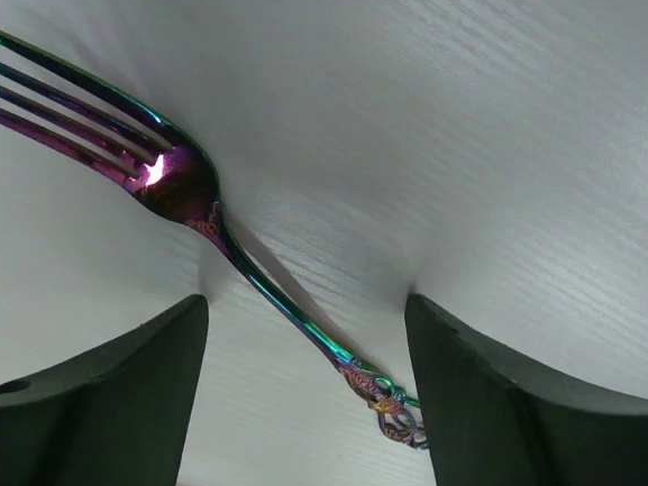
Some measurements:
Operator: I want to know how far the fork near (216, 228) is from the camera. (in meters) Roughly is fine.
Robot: About 0.13 m from the camera.
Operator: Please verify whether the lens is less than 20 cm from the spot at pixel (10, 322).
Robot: Yes
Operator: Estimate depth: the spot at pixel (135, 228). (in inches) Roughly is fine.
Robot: I'd say 5 in.
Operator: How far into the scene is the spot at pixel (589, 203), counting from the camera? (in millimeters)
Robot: I'd say 129 mm.
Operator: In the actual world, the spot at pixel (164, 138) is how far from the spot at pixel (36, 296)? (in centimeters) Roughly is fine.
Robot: Approximately 8 cm.
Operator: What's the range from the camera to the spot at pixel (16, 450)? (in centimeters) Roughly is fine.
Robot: Close to 5 cm.
